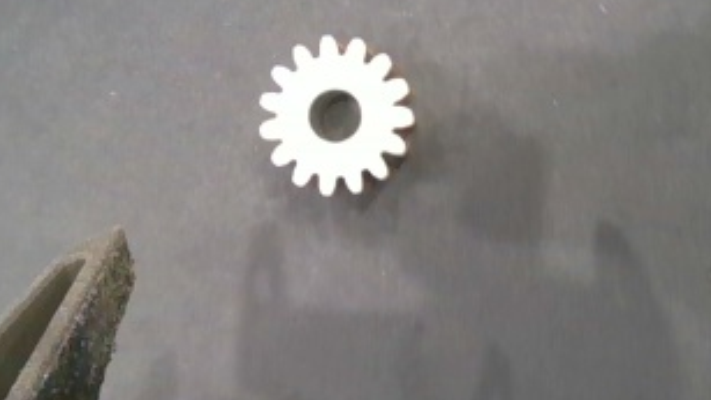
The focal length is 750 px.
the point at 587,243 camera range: 22.5 cm.
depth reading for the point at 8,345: 9.5 cm.
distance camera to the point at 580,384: 22.7 cm.
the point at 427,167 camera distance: 23.1 cm.
